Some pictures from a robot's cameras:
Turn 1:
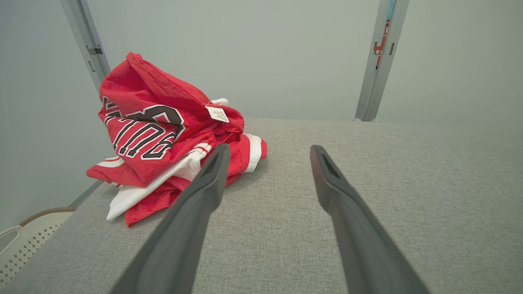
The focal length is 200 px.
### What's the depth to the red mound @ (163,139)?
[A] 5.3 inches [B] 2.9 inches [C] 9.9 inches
[C] 9.9 inches

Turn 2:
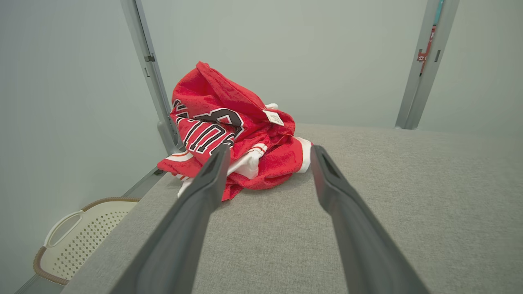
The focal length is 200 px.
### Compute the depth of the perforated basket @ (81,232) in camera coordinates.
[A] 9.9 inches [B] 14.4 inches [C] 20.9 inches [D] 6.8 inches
[C] 20.9 inches

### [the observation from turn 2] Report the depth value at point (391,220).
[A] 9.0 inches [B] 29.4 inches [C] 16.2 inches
[A] 9.0 inches

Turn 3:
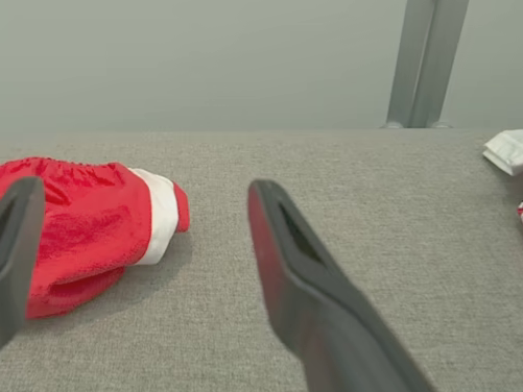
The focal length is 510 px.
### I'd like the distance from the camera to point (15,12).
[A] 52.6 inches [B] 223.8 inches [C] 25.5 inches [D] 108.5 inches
[C] 25.5 inches

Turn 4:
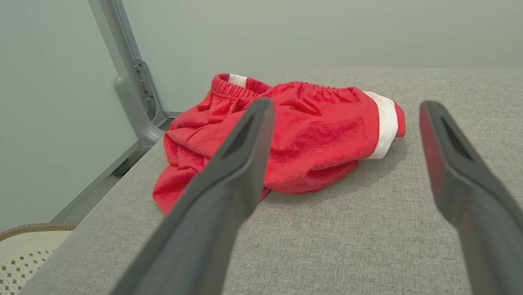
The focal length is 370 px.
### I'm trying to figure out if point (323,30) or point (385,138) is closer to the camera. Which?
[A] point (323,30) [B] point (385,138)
[B] point (385,138)

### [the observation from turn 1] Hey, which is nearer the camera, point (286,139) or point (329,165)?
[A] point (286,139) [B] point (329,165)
[B] point (329,165)

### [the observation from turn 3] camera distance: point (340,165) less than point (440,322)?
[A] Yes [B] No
[B] No

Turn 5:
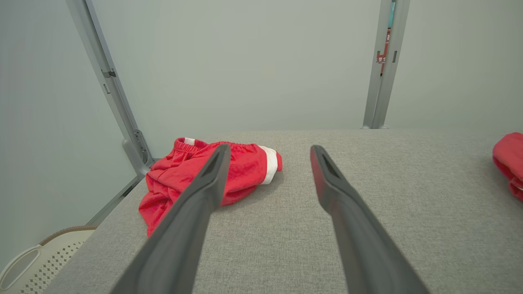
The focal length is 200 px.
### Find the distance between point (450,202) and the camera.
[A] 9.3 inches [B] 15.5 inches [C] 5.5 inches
[A] 9.3 inches

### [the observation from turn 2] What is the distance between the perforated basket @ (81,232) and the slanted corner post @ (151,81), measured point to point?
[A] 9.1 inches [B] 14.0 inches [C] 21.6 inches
[C] 21.6 inches

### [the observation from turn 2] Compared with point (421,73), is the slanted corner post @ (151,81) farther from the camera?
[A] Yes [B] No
[A] Yes

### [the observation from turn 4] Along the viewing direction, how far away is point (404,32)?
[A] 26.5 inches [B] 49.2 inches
[A] 26.5 inches

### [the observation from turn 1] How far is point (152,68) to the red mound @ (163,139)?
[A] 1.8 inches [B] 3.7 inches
[B] 3.7 inches

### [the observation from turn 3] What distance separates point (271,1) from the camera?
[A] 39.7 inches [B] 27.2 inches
[B] 27.2 inches

